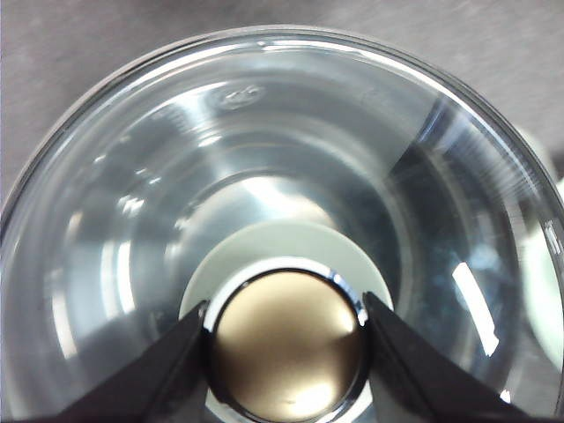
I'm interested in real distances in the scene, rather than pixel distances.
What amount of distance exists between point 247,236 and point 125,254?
13.6 centimetres

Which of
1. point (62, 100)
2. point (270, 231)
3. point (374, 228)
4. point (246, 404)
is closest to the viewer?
point (246, 404)

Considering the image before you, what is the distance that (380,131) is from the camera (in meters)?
0.229

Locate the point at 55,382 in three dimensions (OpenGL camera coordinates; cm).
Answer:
(-10.9, -7.9, -18.4)

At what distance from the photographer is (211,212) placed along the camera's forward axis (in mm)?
284

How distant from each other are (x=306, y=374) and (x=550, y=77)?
1.186 ft

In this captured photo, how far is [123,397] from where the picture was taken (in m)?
0.076

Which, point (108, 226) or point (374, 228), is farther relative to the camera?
point (374, 228)

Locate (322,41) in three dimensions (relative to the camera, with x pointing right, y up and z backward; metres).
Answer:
(0.014, 0.078, -0.186)

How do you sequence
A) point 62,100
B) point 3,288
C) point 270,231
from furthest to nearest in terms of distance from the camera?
point 62,100
point 3,288
point 270,231

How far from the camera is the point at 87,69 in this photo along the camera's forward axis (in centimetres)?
31.5

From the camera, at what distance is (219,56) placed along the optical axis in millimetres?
186

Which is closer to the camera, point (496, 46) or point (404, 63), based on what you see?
point (404, 63)

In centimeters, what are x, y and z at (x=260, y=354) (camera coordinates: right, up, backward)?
(-0.9, -3.7, -10.4)

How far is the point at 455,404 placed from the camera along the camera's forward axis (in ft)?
0.242

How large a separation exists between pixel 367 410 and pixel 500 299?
9.8 centimetres

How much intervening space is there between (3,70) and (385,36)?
0.306 meters

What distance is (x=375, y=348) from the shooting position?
0.347 ft

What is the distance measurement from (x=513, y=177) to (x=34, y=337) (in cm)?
23.0

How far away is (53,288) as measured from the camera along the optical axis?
19.5 centimetres

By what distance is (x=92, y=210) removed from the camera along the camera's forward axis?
0.209 meters

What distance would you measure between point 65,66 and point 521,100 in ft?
1.224

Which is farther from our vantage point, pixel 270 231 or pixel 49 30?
pixel 49 30
